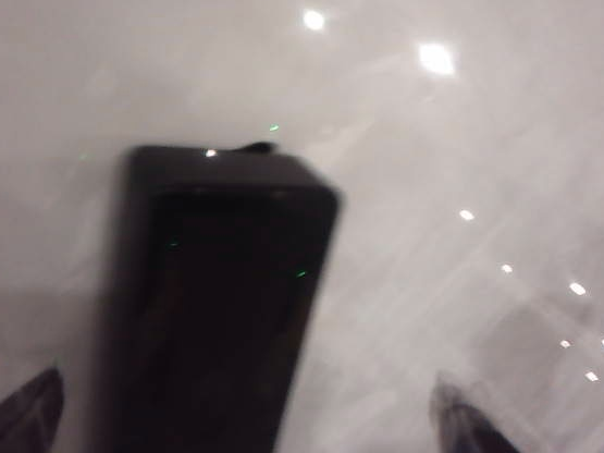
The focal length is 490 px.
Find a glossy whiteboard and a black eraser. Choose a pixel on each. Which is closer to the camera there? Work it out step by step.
Glossy whiteboard: at (463, 170), depth ≈ 17.6 cm
Black eraser: at (217, 289), depth ≈ 11.8 cm
Comparison: 11.8 < 17.6
Closer to the camera: black eraser
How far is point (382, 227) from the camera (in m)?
0.170
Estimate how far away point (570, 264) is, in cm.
22.8
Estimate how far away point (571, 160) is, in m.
0.198
